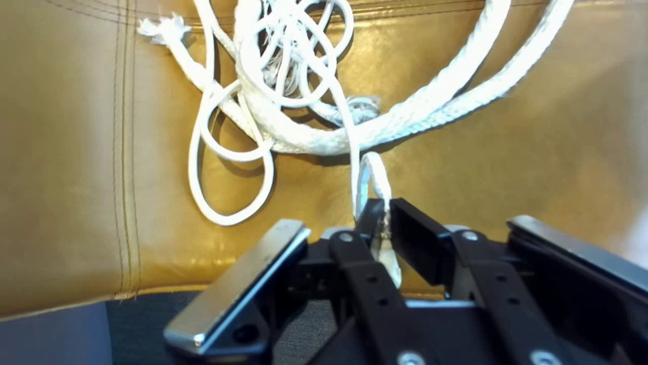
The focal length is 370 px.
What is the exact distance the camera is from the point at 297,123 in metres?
0.27

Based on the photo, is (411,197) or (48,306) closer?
(48,306)

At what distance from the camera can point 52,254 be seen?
0.22m

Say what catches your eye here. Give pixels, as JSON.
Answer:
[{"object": "thin white cord", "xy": [375, 174]}, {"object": "coiled thick white rope", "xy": [324, 142]}]

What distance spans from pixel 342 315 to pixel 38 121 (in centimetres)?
22.3

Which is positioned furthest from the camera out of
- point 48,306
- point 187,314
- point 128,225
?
point 128,225

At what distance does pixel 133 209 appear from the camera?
0.27 meters

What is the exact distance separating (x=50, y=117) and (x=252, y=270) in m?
0.21

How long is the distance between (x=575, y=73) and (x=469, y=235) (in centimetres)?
22.4

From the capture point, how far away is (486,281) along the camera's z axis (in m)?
0.10

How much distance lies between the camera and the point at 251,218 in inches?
11.38

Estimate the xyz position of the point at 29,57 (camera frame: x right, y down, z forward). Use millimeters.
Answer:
(-178, -76, 225)

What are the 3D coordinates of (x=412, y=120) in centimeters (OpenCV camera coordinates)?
(6.2, -4.4, 26.0)

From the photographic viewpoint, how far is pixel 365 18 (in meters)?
0.29

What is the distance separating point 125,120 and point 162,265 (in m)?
0.11

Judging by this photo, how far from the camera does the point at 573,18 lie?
27.4cm

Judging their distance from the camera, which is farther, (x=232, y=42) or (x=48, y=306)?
(x=232, y=42)

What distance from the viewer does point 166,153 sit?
28.6cm
